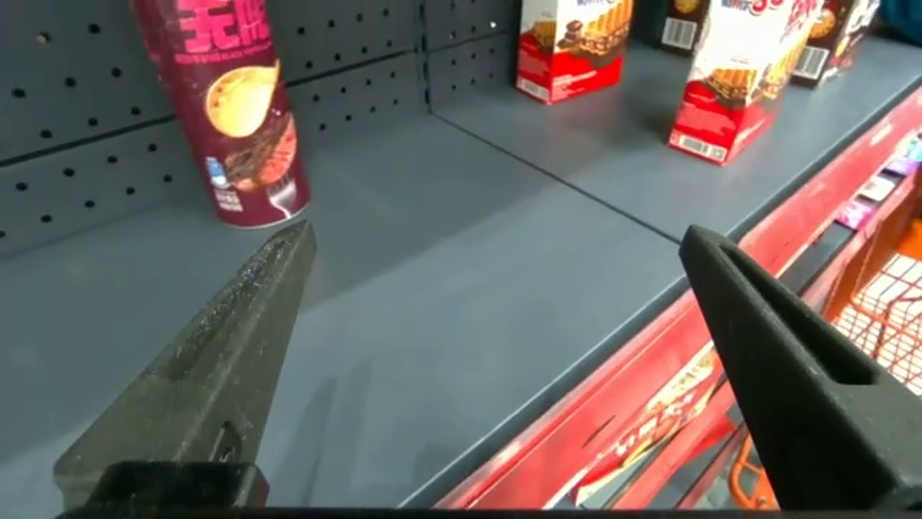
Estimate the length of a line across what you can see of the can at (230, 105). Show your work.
Actual size ≈ 6.0 cm
Opposite edges: (179, 118), (283, 92)
Apparent size = √((283 − 179)² + (118 − 92)²) = 107 px
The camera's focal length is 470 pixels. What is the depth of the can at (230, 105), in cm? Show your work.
Distance from the camera = focal length × actual size ÷ apparent size = 470 × 6.0 ÷ 107 = 26.4 cm
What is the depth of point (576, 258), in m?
0.29
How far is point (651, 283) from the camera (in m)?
0.28
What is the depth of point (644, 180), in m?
0.36
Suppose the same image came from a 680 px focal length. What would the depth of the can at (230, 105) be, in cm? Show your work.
Distance from the camera = focal length × actual size ÷ apparent size = 680 × 6.0 ÷ 107 = 38.1 cm
